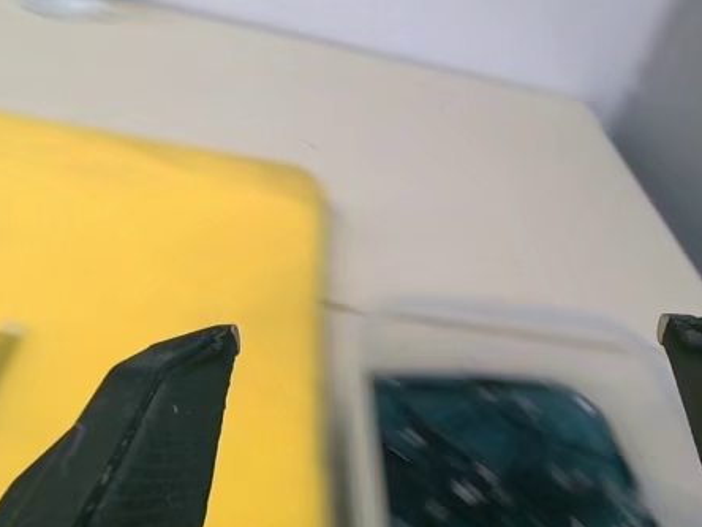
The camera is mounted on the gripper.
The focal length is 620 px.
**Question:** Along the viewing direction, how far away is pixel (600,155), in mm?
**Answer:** Pixel (600,155) sits about 598 millimetres away.

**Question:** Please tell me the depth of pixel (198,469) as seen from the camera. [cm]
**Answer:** Around 8.6 centimetres.

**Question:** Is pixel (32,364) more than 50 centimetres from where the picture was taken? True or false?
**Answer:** False.

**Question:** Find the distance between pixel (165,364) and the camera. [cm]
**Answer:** I'd estimate 8.1 centimetres.

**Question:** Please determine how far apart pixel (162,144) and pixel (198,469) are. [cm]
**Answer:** I'd say 34.6 centimetres.

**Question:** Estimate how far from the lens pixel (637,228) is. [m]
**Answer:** 0.504 metres or so.

